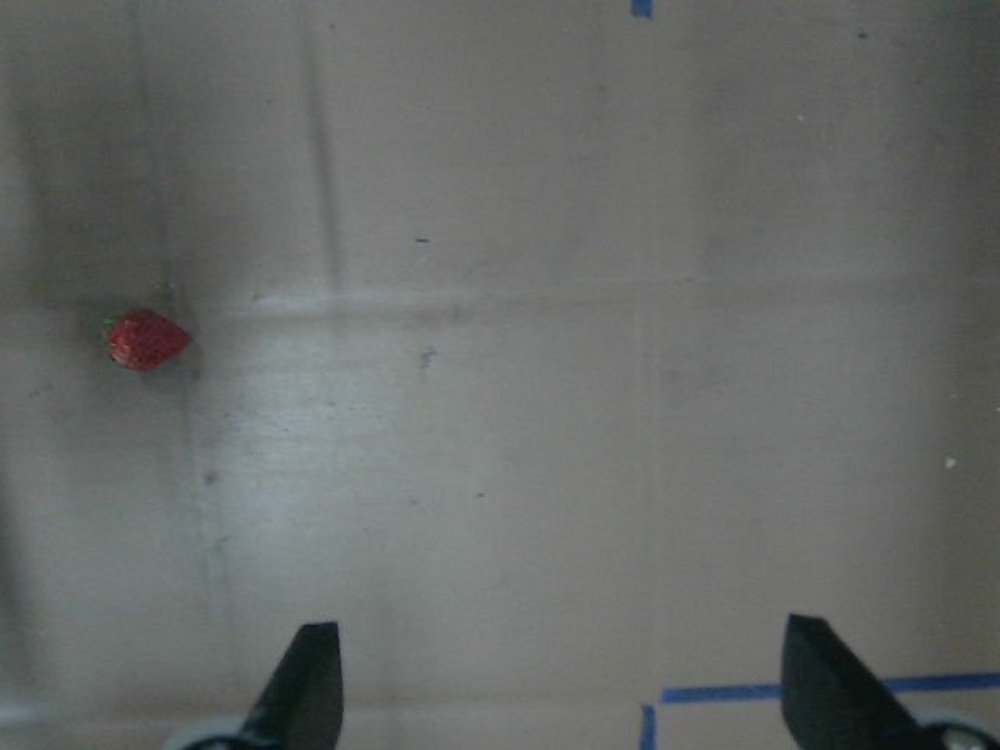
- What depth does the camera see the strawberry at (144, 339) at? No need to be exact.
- 37 centimetres
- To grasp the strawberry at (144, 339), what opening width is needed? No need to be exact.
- 3 centimetres
